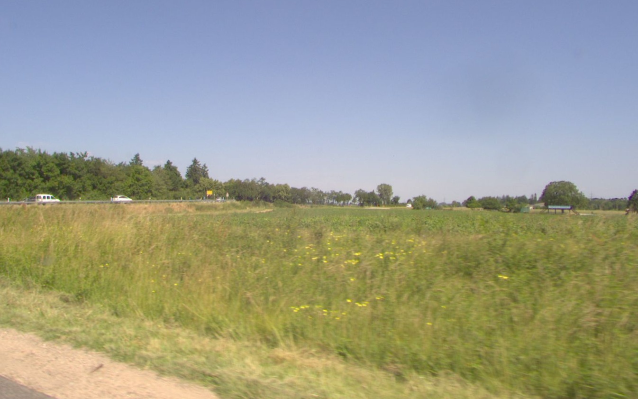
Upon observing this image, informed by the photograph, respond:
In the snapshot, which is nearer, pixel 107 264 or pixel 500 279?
pixel 500 279

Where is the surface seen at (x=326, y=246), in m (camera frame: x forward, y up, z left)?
(9.02, -0.88, -0.12)

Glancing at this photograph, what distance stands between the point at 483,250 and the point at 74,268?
6.87m

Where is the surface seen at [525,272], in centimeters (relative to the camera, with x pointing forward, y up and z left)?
(745, -106, -315)

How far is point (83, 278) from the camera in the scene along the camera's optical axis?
296 inches

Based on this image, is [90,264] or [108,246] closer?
[90,264]

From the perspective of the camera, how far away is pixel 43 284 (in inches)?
305

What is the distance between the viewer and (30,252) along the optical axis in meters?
8.91

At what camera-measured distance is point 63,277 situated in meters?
7.88

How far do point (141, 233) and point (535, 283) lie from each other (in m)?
7.50

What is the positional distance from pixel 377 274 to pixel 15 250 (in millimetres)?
7324

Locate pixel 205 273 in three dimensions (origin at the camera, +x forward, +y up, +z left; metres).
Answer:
(8.19, -1.26, 2.05)

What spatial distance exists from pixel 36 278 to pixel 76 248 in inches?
54.0

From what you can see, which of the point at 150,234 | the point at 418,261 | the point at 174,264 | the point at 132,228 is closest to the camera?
the point at 174,264

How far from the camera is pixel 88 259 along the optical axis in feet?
27.1

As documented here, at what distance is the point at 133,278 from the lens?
8.30 meters

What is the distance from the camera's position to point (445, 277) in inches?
277

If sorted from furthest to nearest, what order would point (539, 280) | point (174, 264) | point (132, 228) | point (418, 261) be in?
point (132, 228) → point (418, 261) → point (174, 264) → point (539, 280)

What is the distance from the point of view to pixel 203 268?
7.56 metres

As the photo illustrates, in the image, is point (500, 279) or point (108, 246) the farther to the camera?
point (108, 246)

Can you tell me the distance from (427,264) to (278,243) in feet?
10.2

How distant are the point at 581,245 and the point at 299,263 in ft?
15.3

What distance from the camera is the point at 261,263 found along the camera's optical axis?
8150 millimetres
